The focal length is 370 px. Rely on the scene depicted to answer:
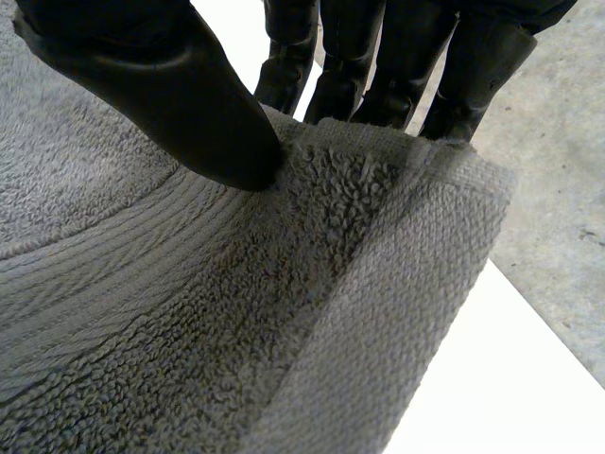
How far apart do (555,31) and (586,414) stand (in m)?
0.414

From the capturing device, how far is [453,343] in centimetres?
29.5

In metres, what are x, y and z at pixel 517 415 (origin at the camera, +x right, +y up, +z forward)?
(0.171, -0.150, 0.289)

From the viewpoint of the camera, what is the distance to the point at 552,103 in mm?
434

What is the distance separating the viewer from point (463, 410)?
25.3cm

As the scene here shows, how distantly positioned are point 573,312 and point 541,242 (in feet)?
0.312

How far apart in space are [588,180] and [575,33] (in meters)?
0.165

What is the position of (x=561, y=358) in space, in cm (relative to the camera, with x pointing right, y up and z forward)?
(31.0, -15.9, 43.5)

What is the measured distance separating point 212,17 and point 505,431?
1.586 feet

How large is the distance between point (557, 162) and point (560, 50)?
0.126m

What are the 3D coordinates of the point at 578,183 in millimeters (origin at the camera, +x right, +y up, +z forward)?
(329, 48, 435)

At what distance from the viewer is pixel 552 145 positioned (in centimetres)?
44.1

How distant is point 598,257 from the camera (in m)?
0.437

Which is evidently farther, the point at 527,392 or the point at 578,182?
the point at 578,182

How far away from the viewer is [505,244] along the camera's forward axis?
0.490 meters

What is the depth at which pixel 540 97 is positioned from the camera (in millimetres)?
440

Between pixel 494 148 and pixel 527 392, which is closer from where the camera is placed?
pixel 527 392

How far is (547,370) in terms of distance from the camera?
1.259ft

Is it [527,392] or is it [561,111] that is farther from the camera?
[561,111]

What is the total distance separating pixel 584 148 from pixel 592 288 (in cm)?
16.8

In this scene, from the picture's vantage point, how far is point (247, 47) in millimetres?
429
